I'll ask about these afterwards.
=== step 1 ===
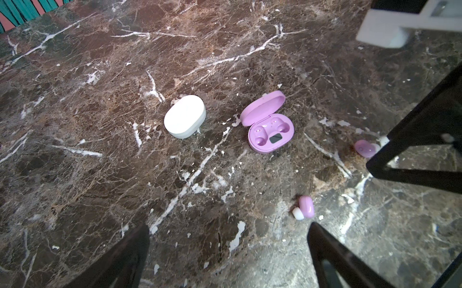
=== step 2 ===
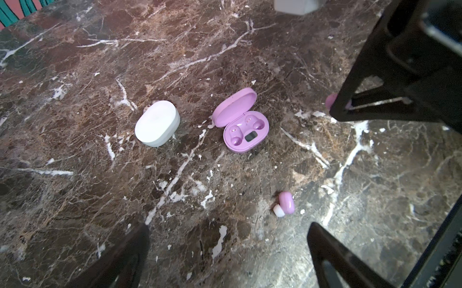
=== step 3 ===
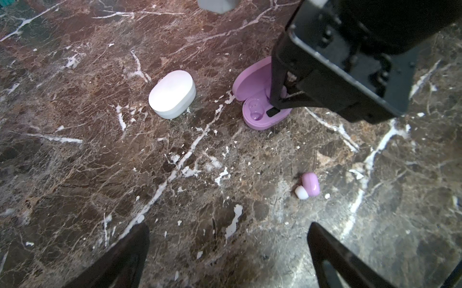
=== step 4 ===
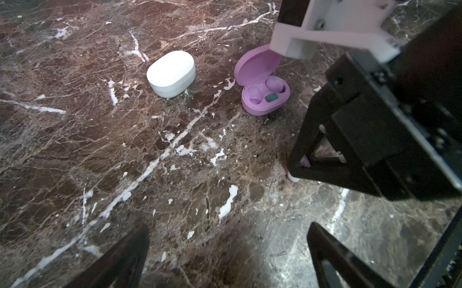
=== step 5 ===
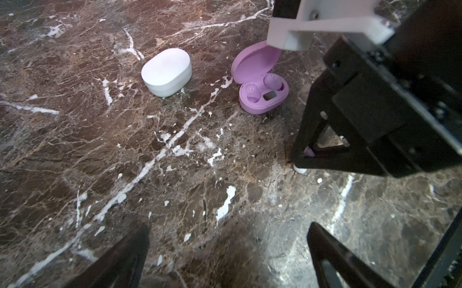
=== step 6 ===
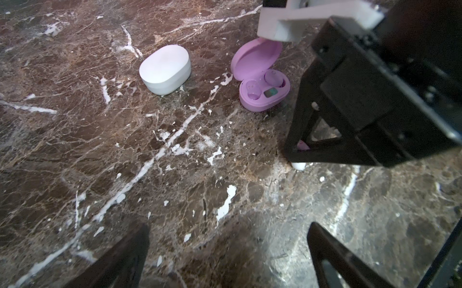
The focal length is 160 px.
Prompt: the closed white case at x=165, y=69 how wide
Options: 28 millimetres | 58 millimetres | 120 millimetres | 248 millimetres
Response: 58 millimetres

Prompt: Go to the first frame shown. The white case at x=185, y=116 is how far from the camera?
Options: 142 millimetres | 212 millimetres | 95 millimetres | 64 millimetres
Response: 212 millimetres

